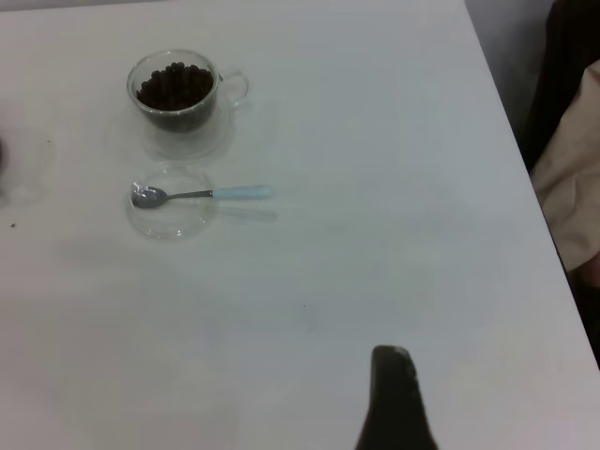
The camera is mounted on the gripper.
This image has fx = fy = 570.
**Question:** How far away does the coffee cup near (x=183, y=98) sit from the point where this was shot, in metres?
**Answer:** around 0.558 metres

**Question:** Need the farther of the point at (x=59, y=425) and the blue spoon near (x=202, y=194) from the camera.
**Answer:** the blue spoon near (x=202, y=194)

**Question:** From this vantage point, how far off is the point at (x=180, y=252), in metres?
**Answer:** around 0.536 metres

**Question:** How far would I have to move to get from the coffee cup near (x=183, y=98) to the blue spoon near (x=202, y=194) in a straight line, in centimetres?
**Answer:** around 9.5 centimetres

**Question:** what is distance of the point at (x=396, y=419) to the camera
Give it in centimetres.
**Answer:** around 9.4 centimetres

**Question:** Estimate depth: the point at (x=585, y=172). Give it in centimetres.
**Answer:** around 78.1 centimetres

